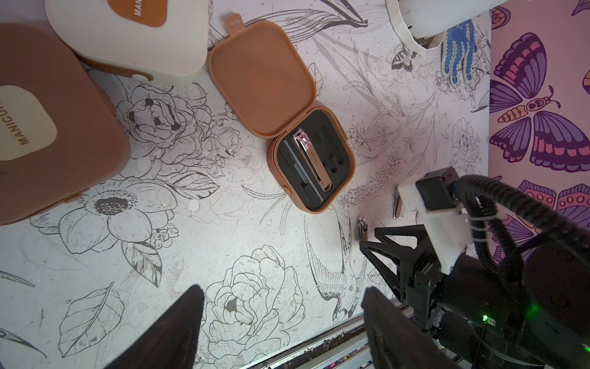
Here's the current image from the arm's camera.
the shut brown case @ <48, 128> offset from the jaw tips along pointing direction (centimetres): 8.1
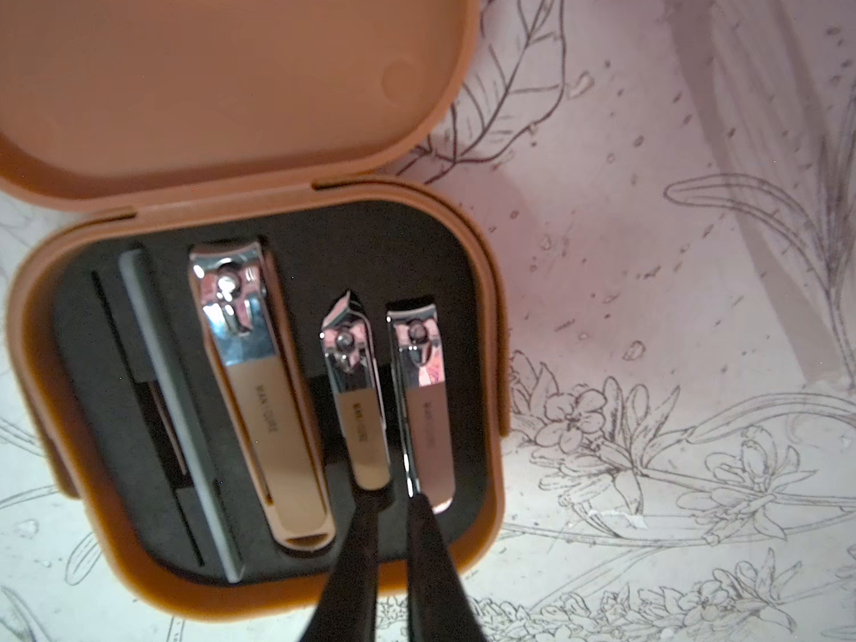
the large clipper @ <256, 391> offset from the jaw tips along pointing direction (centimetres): 0.9
